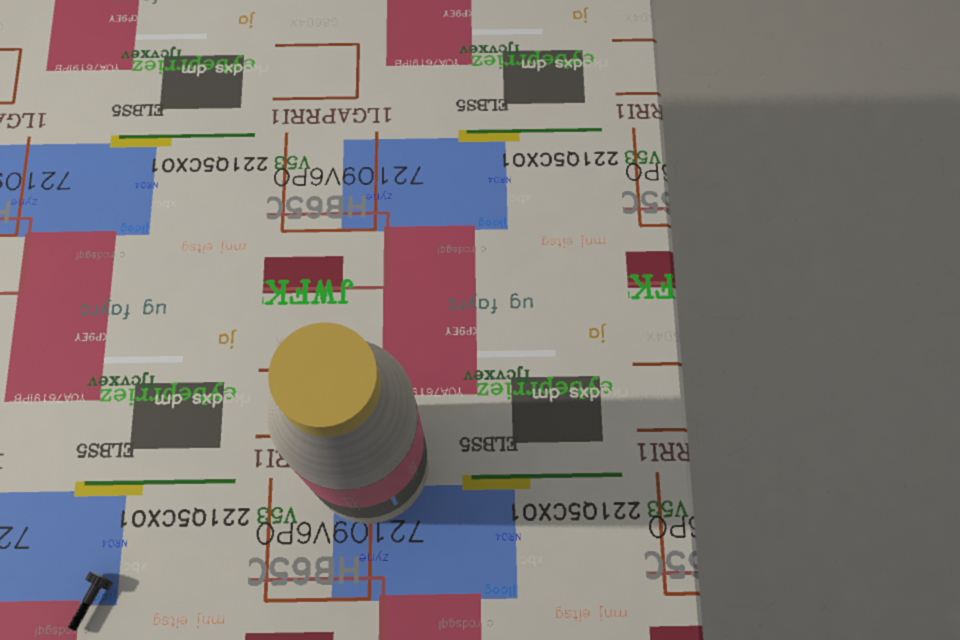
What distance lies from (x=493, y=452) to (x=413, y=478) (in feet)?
0.17

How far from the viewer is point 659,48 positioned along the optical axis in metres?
1.21

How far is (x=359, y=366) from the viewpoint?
0.30m

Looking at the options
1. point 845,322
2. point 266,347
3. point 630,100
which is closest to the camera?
point 266,347

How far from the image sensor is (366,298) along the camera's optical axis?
44.4 centimetres

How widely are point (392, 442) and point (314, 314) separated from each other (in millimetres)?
130

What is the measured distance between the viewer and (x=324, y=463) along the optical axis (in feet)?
1.05

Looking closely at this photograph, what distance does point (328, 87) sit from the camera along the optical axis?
1.561ft

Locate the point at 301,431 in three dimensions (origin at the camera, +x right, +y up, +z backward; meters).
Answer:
(-0.052, -0.032, -0.310)

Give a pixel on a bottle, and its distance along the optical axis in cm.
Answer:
[347,422], 29.5 cm

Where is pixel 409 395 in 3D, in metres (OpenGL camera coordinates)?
(-0.022, -0.023, -0.333)

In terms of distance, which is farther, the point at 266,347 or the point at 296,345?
the point at 266,347

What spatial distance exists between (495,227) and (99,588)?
21.1 cm

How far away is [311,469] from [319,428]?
0.04 meters

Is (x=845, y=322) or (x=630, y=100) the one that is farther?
(x=845, y=322)

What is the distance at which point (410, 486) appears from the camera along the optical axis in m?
0.39

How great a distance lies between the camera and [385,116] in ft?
1.55

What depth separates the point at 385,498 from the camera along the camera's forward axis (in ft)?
1.22
